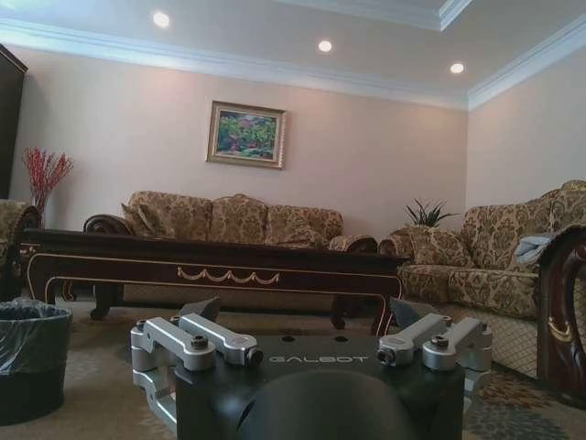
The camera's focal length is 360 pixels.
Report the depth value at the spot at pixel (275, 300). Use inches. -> The camera is 110.3 in from the spot at pixel (275, 300).
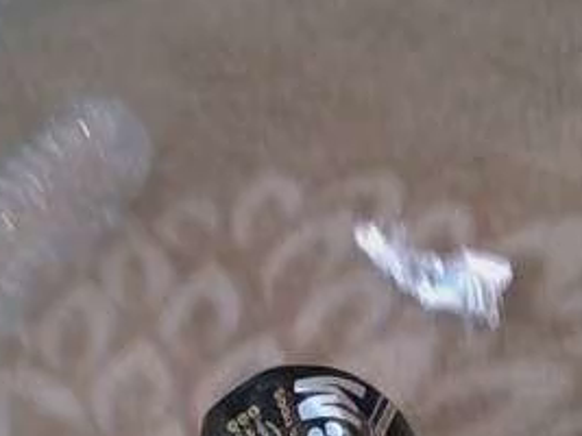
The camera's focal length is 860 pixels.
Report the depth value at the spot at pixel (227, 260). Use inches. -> The camera is 16.1 in from the spot at pixel (227, 260).
